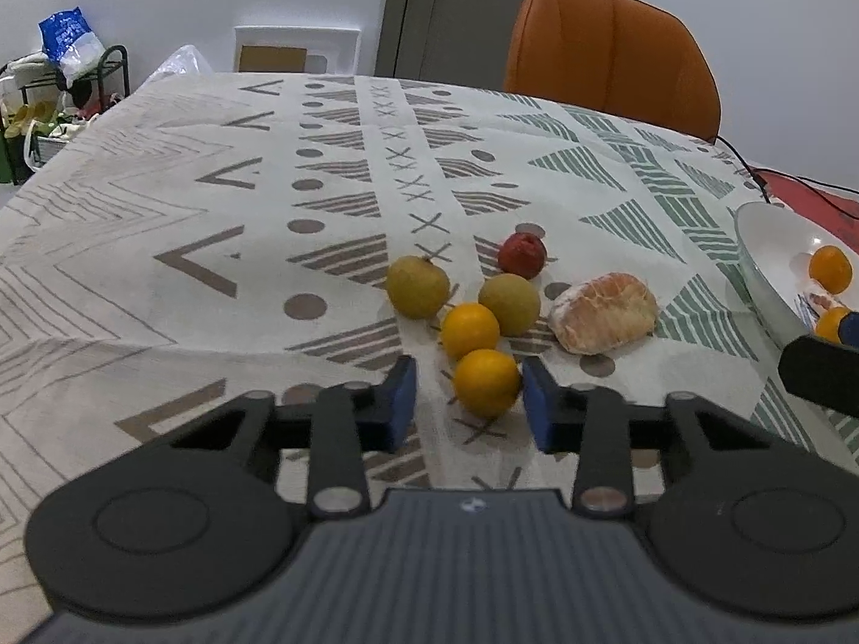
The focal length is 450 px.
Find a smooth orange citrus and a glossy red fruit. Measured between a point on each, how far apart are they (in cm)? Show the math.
Smooth orange citrus: at (488, 379), depth ≈ 15.3 cm
Glossy red fruit: at (522, 255), depth ≈ 22.5 cm
Offset in the image plane ≈ 4.7 cm
Depth offset = 22.5 - 15.3 = 7.2 cm
Distance = √(offset in the image plane² + depth offset²) = √(4.7² + 7.2²) = 8.6 cm
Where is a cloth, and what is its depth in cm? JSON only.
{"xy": [203, 250], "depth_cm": 18.8}
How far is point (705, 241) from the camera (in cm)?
31.3
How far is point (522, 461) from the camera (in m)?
0.152
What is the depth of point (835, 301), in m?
0.255
